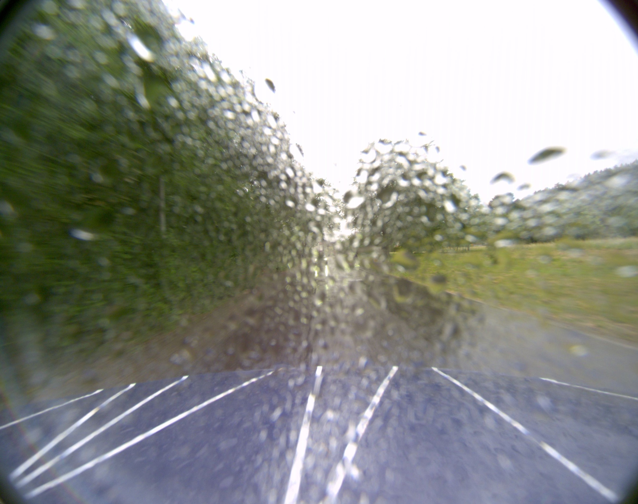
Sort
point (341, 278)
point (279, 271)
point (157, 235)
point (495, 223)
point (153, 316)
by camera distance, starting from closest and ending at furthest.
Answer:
point (153, 316), point (157, 235), point (341, 278), point (279, 271), point (495, 223)

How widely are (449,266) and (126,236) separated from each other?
14.1 m

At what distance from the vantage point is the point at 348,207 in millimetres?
25280

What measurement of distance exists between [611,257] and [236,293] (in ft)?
56.0

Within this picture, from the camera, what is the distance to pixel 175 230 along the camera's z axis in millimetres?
5023

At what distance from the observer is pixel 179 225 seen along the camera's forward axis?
499 cm

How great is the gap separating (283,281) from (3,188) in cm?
1070

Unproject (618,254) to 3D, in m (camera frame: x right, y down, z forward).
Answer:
(15.57, -0.02, 11.71)

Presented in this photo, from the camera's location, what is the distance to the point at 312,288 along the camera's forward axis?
34.2 feet

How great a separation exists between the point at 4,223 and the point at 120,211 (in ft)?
3.28

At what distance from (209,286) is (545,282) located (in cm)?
951

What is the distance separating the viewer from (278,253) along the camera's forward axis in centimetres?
1705

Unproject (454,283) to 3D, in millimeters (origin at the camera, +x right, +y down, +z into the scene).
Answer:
(5686, 1240, 9469)

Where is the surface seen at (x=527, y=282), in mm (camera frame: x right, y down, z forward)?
(6442, 875, 6969)

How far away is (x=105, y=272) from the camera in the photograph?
10.6ft

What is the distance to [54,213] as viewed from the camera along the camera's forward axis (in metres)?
2.61

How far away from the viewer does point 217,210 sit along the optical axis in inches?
265

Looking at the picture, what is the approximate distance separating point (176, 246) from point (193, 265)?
1336 millimetres

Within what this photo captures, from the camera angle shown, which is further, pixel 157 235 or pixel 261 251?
pixel 261 251

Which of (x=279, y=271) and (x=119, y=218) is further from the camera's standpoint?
(x=279, y=271)

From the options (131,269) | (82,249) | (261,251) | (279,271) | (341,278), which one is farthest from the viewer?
(279,271)

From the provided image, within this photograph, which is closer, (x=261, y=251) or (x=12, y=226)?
(x=12, y=226)

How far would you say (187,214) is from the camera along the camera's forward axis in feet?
18.5
